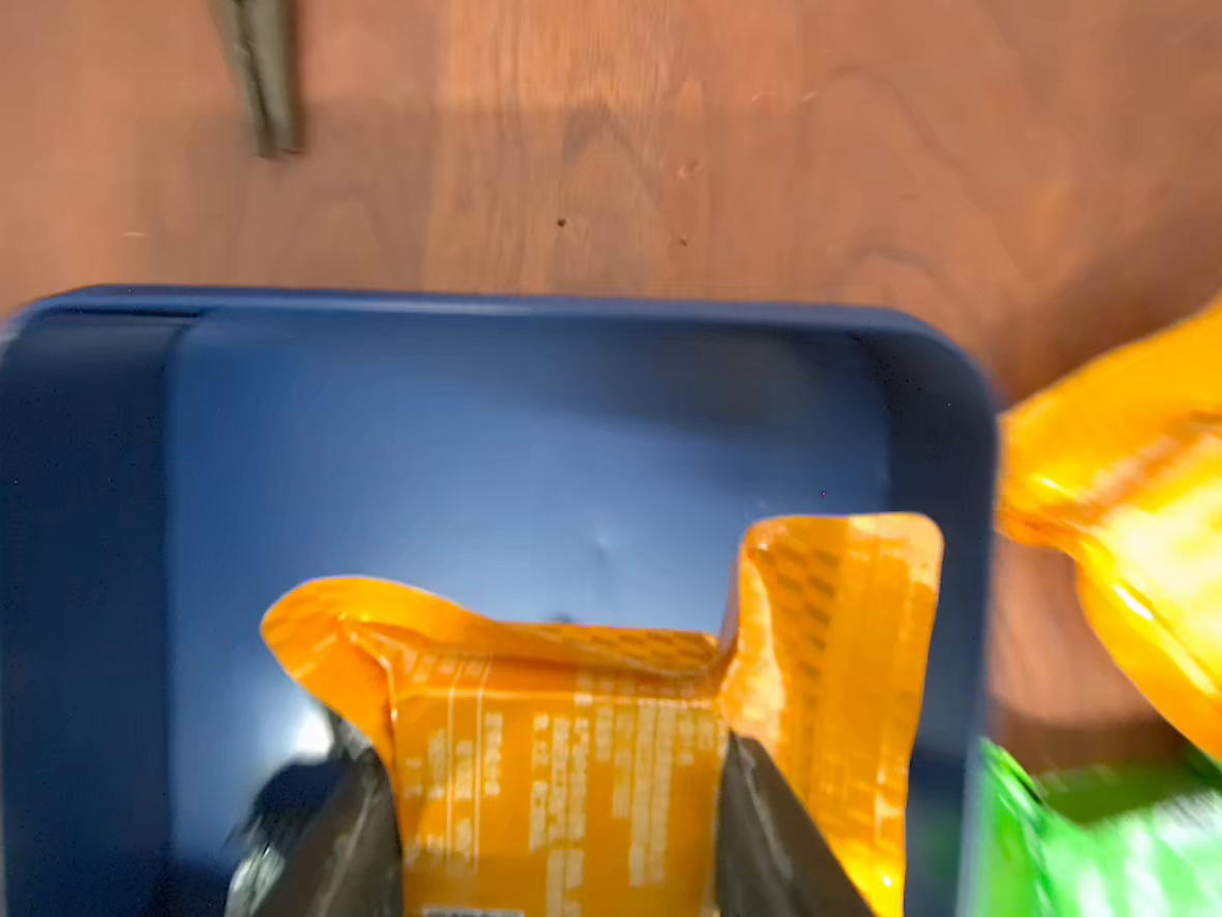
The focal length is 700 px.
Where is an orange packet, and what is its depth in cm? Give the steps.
Pixel: (544, 732)
Endpoints: (364, 734), (915, 729)
Apparent size = √((915 − 364)² + (734 − 729)²) = 551 px
Real size ≈ 6.9 cm
Depth = focal length × real size / apparent size = 700 × 6.9 / 551 = 8.8 cm
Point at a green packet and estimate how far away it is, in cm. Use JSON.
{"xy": [1128, 883], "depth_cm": 15.4}
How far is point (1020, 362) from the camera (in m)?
0.169
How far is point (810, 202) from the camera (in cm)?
17.2
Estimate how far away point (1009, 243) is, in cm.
16.8
